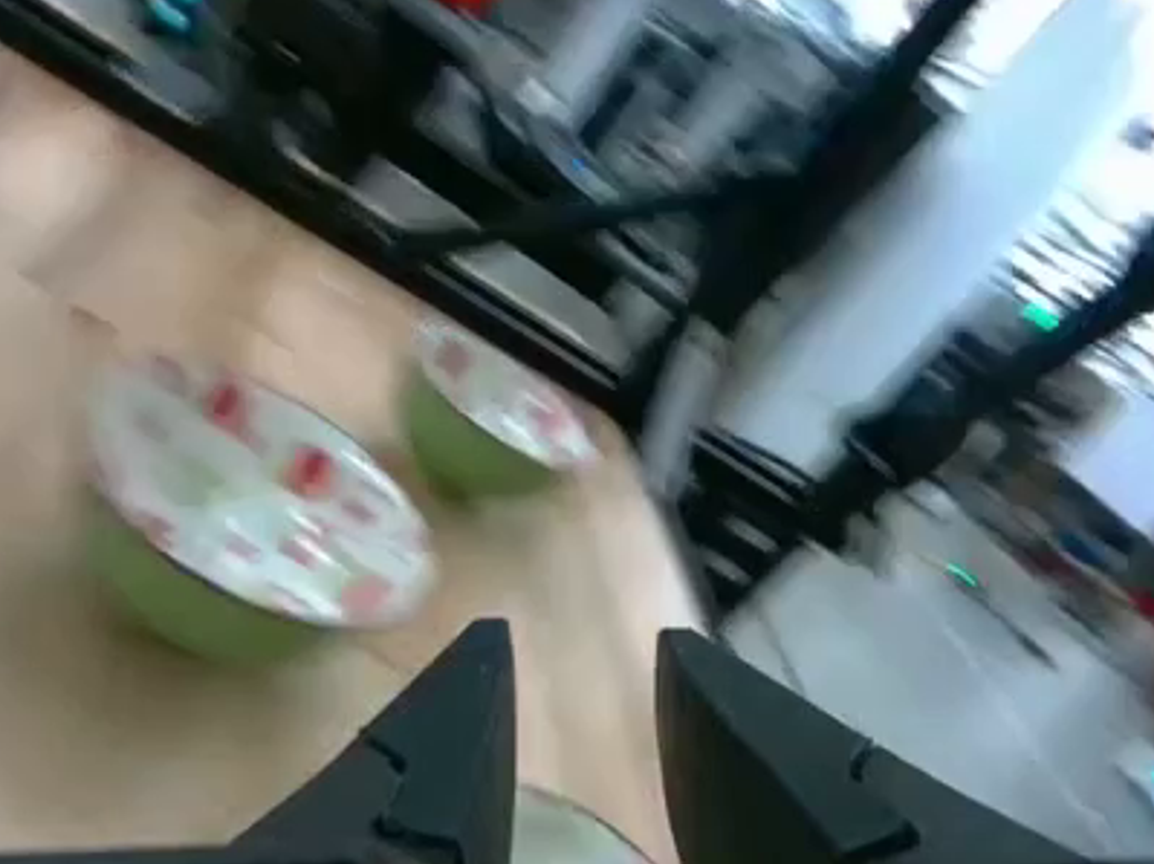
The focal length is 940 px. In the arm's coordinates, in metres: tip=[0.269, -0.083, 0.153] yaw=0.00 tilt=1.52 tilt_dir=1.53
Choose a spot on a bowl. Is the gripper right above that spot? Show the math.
Bowl: at (255, 533)
Going straight down, the gripper lands: below the picture
Offset right in the picture ~ -0.032 m
Offset up in the picture ~ 0.213 m
Picture right, in the arm's axes = (cos(yaw), sin(yaw)) = (cos(0.00), sin(0.00)) = (1.000, 0.000)
Picture up, in the arm's axes = (-sin(yaw), cos(yaw)) = (0.000, 1.000)
Move = offset right * picture right + offset up * picture up = -0.032 * (1.000, 0.000) + 0.213 * (0.000, 1.000) = (-0.032, 0.213) m
Goal = tip + move = (0.269, -0.083) + (-0.032, 0.213) = (0.237, 0.130) m
Distance to move = sqrt((-0.032)**2 + 0.213**2) = 0.215 m
Lined up (within 0.02 m)? 0.215 >= 0.02, so no
